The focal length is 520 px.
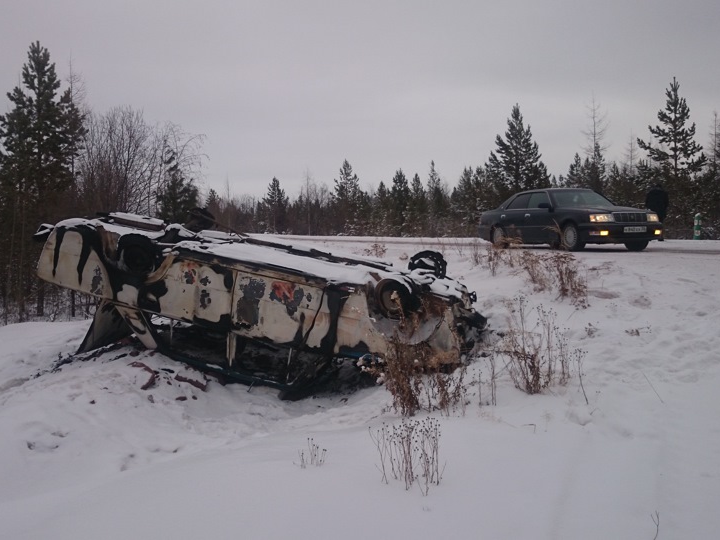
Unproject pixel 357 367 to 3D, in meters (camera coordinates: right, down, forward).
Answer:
(-0.03, 1.15, 6.17)

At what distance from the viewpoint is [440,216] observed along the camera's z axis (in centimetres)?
4339

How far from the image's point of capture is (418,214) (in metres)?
41.1

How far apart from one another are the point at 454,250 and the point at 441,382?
7.44 m

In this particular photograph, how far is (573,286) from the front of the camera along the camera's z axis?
6.85m

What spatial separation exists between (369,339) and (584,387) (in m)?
2.00

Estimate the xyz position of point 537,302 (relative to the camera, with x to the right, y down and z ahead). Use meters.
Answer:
(2.32, 0.43, 6.98)

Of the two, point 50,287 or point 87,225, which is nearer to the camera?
point 87,225

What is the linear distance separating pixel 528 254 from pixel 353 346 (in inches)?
161

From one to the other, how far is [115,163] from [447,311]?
55.3 feet

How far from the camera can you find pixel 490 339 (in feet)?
20.5

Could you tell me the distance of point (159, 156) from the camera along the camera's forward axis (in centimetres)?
1903

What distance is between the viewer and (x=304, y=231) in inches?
1880

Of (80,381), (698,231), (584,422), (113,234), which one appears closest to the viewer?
(584,422)

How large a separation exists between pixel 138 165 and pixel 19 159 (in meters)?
6.02

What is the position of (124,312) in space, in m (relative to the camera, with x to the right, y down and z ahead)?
(-2.70, 0.49, 5.85)

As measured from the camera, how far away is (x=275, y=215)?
167ft

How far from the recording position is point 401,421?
13.6 ft

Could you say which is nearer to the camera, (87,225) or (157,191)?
(87,225)

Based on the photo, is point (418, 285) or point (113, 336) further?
point (113, 336)

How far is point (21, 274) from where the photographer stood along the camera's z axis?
16457 millimetres

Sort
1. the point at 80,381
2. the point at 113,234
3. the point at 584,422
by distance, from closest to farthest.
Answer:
the point at 584,422 → the point at 80,381 → the point at 113,234

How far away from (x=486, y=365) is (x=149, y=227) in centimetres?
427
